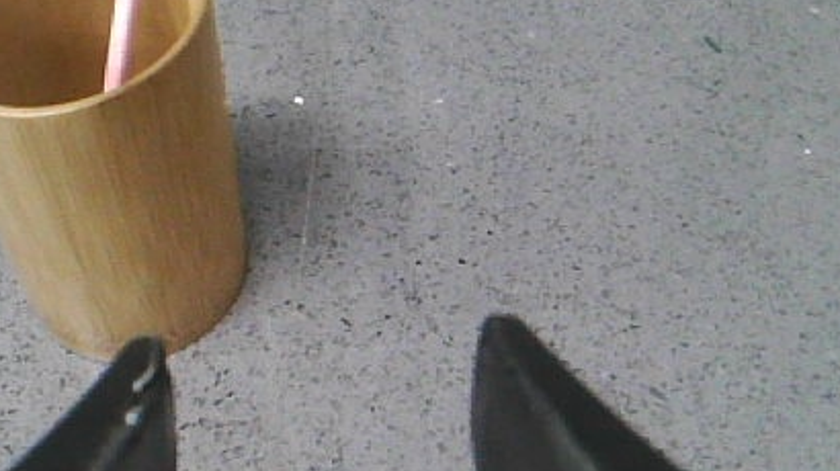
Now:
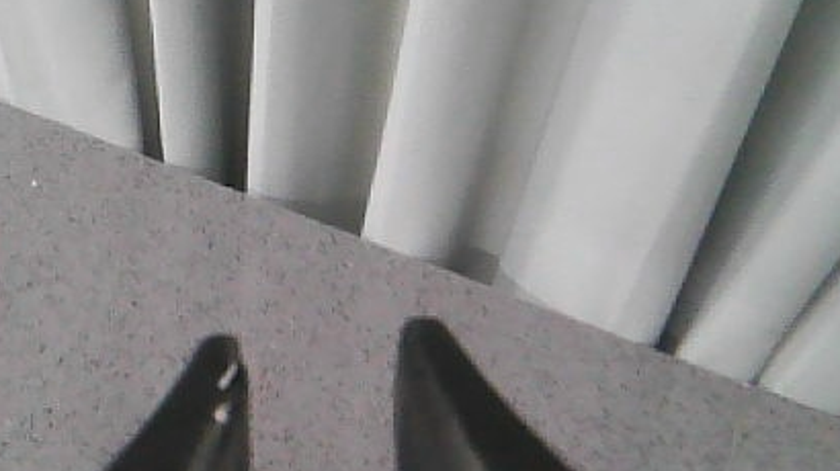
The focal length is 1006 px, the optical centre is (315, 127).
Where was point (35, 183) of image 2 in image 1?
out of view
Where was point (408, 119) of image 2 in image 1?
out of view
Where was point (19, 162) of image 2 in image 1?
out of view
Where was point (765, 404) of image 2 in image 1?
out of view
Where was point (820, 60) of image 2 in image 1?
out of view
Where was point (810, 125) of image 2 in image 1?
out of view
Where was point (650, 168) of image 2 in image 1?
out of view
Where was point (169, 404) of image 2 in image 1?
on the gripper
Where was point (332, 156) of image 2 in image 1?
out of view
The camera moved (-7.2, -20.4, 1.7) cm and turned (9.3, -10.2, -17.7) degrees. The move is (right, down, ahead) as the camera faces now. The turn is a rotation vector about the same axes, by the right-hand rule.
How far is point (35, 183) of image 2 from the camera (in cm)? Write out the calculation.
In image 1: out of view, so can't triangulate
Estimated depth: about 64.7 cm
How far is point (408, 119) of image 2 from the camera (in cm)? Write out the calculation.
In image 1: out of view, so can't triangulate
Estimated depth: about 56.4 cm
